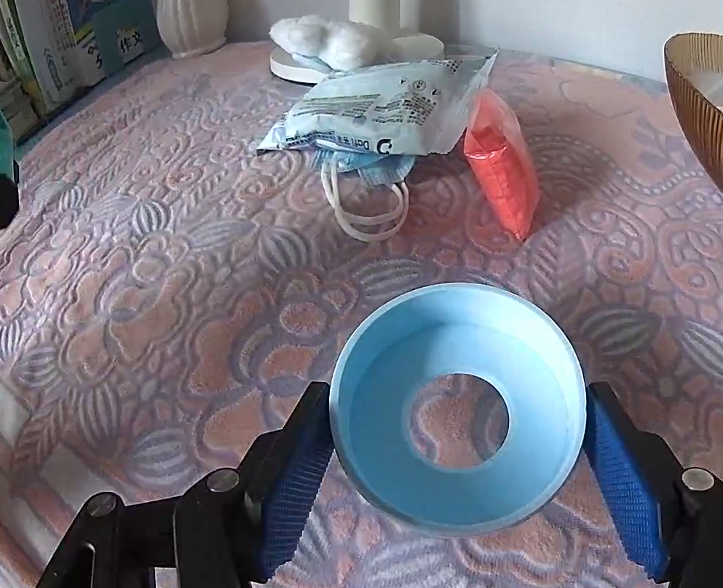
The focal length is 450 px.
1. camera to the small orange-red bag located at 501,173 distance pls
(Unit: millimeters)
176 millimeters
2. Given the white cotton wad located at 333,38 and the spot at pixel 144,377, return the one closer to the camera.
the spot at pixel 144,377
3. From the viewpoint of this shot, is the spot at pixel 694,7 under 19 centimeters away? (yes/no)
no
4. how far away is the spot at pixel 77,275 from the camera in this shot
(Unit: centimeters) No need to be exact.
22 centimeters
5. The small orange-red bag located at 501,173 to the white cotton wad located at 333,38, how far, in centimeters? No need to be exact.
17 centimeters
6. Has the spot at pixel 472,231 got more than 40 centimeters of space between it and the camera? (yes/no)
no
